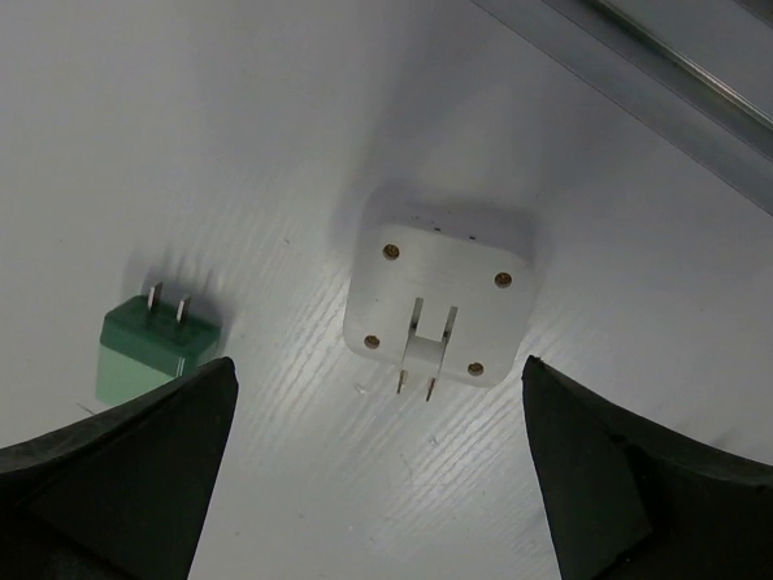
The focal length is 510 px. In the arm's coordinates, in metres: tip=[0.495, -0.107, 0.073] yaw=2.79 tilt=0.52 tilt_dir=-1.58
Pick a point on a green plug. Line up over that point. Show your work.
Green plug: pixel (152, 343)
Spot straight below the gripper: (402, 318)
Offset right in the picture ≈ -0.097 m
Offset up in the picture ≈ -0.014 m
Picture right, in the arm's axes = (cos(yaw), sin(yaw)) = (cos(2.79), sin(2.79)) = (-0.939, 0.344)
Picture up, in the arm's axes = (-sin(yaw), cos(yaw)) = (-0.344, -0.939)
Move = offset right × picture right + offset up × picture up = -0.097 × (-0.939, 0.344) + (-0.014) × (-0.344, -0.939) = (0.096, -0.020) m
Goal = tip + move = (0.495, -0.107) + (0.096, -0.020) = (0.591, -0.127) m
Distance to move = √(0.096² + (-0.020)²) = 0.098 m
Lined up before the move (within 0.02 m)? 0.098 ≥ 0.02, so no
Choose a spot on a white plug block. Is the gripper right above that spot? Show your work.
White plug block: pixel (441, 302)
Spot straight below the gripper: (402, 318)
Offset right in the picture ≈ 0.013 m
Offset up in the picture ≈ 0.007 m
Picture right, in the arm's axes = (cos(yaw), sin(yaw)) = (cos(2.79), sin(2.79)) = (-0.939, 0.344)
Picture up, in the arm's axes = (-sin(yaw), cos(yaw)) = (-0.344, -0.939)
Move = offset right × picture right + offset up × picture up = 0.013 × (-0.939, 0.344) + 0.007 × (-0.344, -0.939) = (-0.015, -0.002) m
Goal = tip + move = (0.495, -0.107) + (-0.015, -0.002) = (0.480, -0.109) m
Distance to move = √((-0.015)² + (-0.002)²) = 0.015 m
Lined up (within 0.02 m)? 0.015 < 0.02, so yes
